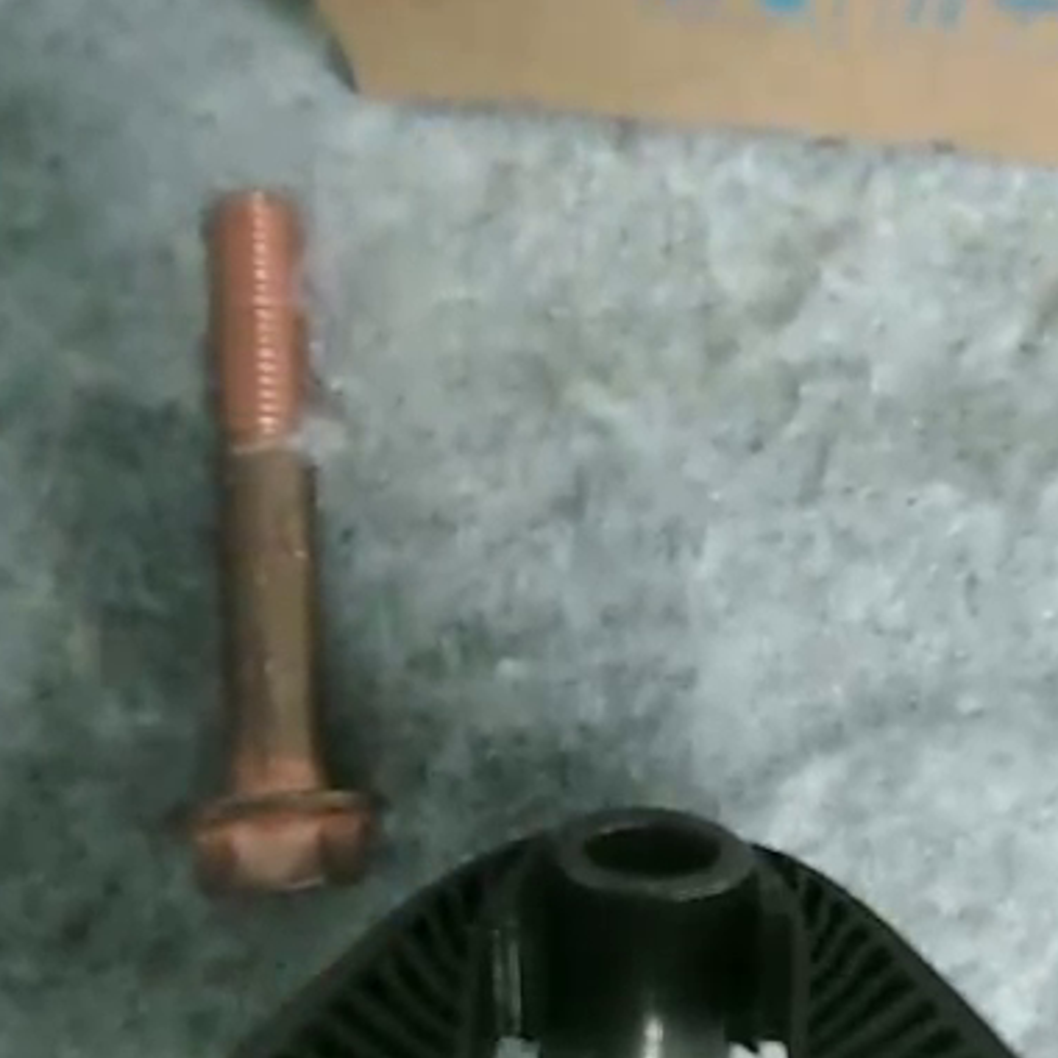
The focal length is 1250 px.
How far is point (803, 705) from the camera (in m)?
0.13
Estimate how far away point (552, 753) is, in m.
0.13
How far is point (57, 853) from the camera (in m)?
0.13
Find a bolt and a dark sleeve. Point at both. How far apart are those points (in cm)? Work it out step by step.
Bolt: pixel (274, 569), depth ≈ 12.9 cm
Dark sleeve: pixel (627, 1042), depth ≈ 10.7 cm
Difference across the image ≈ 5.6 cm
Depth difference = 12.9 - 10.7 = 2.2 cm
Straight-line distance = √(difference across the image² + depth difference²) = √(5.6² + 2.2²) = 6.0 cm
